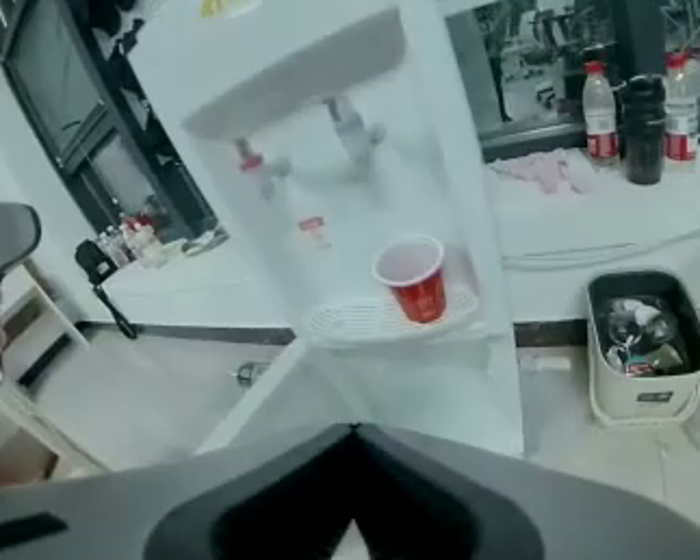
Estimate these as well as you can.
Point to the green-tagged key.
not in frame
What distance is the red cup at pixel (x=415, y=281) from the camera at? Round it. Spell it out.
thirty centimetres
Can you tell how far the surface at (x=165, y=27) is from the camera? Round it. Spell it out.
twenty-four centimetres
